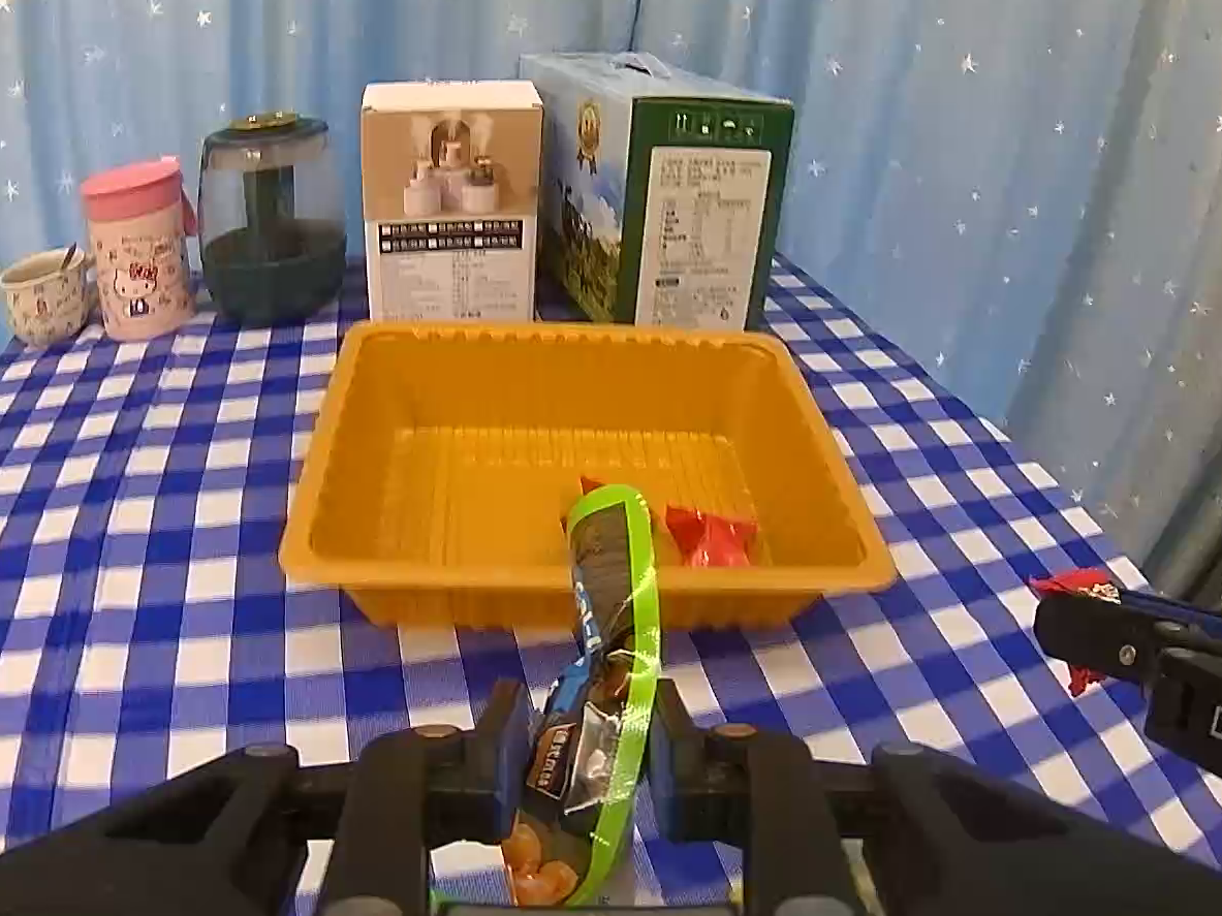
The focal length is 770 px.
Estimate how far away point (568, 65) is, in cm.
56.9
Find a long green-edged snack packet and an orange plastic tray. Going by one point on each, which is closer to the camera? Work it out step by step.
Long green-edged snack packet: at (571, 827), depth ~ 12.4 cm
Orange plastic tray: at (457, 440), depth ~ 47.7 cm
Comparison: 12.4 < 47.7
Closer to the camera: long green-edged snack packet
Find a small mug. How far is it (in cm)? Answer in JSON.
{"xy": [43, 295], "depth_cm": 51.9}
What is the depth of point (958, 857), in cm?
6.5
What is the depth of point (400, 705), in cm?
33.2
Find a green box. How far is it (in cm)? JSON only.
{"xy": [663, 169], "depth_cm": 48.2}
